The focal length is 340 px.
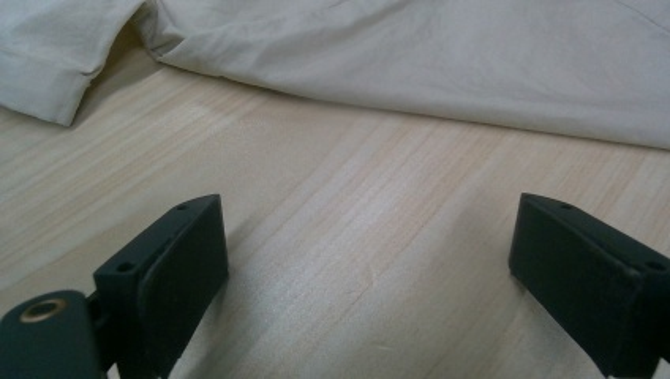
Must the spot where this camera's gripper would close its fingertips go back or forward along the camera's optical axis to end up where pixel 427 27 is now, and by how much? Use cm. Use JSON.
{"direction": "forward", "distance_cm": 3.0}

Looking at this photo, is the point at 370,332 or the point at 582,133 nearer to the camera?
the point at 370,332

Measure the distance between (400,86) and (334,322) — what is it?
8.6 cm

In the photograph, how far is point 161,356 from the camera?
0.210 feet

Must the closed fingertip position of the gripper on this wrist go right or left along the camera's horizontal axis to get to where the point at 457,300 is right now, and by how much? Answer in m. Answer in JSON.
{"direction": "right", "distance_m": 0.025}

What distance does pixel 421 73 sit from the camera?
0.131 m

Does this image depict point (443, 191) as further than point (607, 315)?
Yes

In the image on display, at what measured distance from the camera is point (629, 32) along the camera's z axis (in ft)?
0.462

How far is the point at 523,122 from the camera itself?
0.123m

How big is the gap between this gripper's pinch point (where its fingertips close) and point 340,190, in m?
0.011

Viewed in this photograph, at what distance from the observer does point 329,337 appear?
0.093m

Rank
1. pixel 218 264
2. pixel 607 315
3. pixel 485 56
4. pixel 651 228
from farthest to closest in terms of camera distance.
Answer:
pixel 485 56 → pixel 651 228 → pixel 218 264 → pixel 607 315

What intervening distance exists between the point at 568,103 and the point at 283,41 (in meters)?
0.107

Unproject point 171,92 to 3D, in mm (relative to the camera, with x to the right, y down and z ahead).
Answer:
(-64, -38, 134)

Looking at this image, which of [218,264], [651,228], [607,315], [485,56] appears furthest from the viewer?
[485,56]

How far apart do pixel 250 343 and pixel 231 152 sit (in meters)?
0.063

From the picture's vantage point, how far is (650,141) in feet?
0.391

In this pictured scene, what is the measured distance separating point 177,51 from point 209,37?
0.044 ft

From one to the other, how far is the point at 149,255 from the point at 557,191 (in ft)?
0.393

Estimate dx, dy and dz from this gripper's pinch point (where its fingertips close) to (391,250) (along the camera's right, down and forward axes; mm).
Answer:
(7, 11, -9)

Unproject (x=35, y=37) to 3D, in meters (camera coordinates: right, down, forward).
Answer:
(-0.106, -0.054, 0.121)

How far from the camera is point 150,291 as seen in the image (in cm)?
6.1

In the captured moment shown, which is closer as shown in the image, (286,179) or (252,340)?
(252,340)

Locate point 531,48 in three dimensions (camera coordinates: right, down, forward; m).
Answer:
(0.080, -0.058, 0.138)

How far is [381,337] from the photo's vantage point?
0.304 ft

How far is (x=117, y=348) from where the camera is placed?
6.1cm

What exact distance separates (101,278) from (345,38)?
0.384 feet
